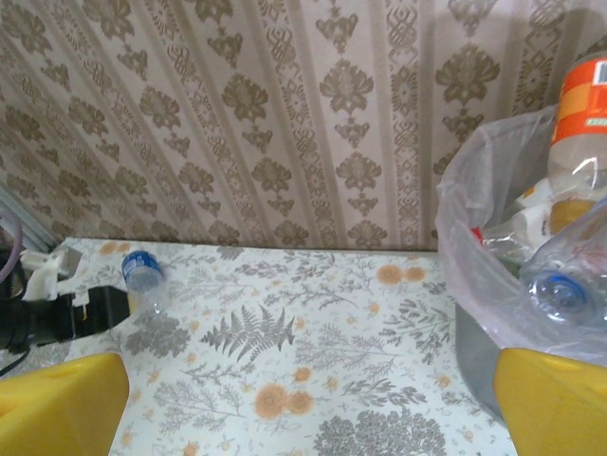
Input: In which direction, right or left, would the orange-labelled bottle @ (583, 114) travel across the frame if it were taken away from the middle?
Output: right
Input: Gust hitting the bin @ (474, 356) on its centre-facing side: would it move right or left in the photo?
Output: right
